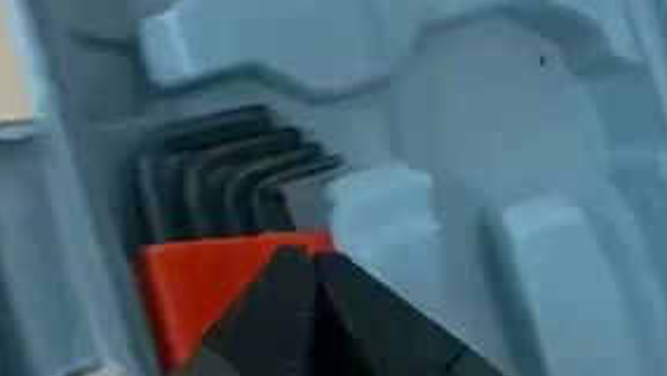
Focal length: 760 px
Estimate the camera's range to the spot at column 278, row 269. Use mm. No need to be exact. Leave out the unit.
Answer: 98
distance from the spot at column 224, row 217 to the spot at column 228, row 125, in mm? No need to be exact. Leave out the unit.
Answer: 16
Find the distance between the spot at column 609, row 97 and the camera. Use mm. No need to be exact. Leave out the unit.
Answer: 175
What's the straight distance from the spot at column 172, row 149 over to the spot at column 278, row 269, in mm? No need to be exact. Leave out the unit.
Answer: 43
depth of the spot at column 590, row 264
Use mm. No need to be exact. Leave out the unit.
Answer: 162
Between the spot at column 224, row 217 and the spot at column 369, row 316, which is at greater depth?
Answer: spot at column 224, row 217
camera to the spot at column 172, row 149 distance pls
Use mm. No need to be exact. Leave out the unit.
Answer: 131
